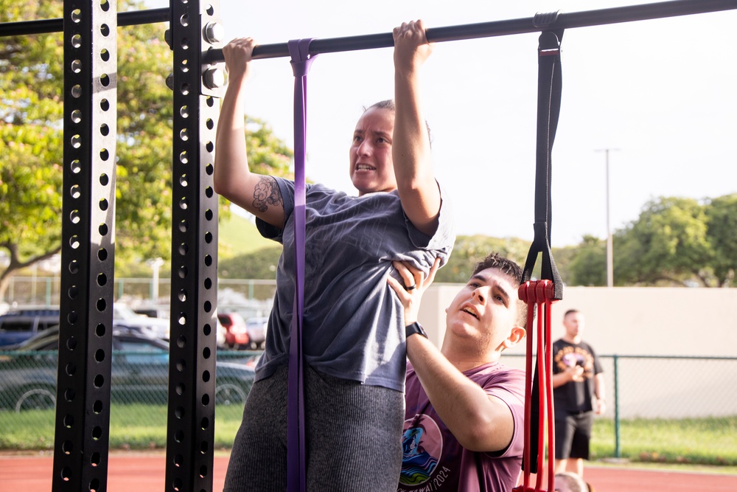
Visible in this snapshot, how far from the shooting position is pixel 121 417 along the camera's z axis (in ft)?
30.6

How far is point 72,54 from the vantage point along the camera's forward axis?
5.69 feet

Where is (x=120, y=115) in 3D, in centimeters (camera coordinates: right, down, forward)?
(-341, -179, 1091)

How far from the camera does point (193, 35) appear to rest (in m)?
1.79

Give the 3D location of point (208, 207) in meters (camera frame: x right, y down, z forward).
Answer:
(-0.36, -0.09, 1.78)

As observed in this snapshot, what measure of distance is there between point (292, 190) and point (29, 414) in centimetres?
830

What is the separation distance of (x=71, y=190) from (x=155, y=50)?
32.6 ft

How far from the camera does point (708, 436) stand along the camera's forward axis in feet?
31.4

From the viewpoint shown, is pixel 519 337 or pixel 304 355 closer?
pixel 304 355

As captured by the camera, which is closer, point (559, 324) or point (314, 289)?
point (314, 289)

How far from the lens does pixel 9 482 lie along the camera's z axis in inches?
295

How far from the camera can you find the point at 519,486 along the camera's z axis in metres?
1.47

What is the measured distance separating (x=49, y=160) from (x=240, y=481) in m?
8.50

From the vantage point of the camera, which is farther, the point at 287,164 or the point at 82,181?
the point at 287,164

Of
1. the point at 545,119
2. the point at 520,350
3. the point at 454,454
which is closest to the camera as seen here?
the point at 545,119

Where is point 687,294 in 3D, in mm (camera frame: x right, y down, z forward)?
(4916, 750, 12227)

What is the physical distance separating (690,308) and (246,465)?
11.8m

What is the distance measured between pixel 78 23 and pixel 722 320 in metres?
12.1

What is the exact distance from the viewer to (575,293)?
12125 mm

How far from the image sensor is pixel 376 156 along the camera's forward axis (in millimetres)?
1848

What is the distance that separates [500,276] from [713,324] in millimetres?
11273

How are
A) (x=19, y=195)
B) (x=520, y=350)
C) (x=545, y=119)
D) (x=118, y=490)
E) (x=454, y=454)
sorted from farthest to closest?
1. (x=520, y=350)
2. (x=19, y=195)
3. (x=118, y=490)
4. (x=454, y=454)
5. (x=545, y=119)

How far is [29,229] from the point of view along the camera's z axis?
10359 millimetres
